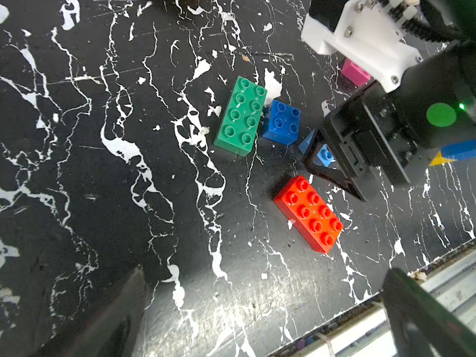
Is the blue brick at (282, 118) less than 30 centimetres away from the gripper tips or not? Yes.
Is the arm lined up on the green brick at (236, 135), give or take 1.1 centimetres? No.
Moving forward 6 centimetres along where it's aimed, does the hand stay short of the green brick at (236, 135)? Yes.
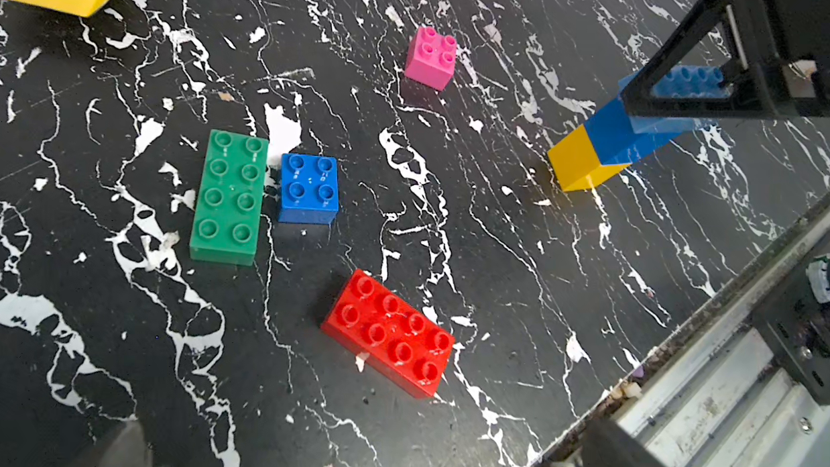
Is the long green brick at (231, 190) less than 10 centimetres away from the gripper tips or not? No.
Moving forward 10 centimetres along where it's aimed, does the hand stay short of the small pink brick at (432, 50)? Yes.
